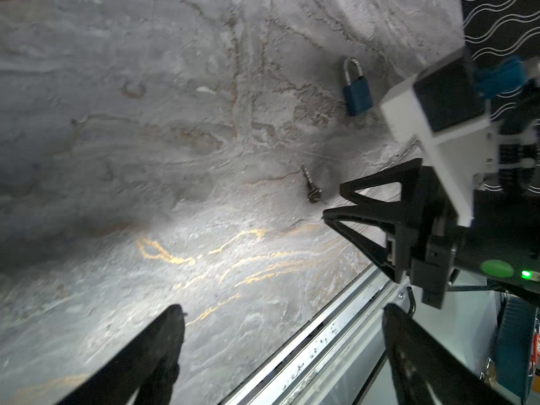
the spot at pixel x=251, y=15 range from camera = 20cm
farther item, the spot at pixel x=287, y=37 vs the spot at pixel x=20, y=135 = The spot at pixel x=287, y=37
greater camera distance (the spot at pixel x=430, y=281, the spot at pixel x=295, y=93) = The spot at pixel x=295, y=93
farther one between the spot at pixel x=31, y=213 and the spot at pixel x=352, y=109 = The spot at pixel x=352, y=109
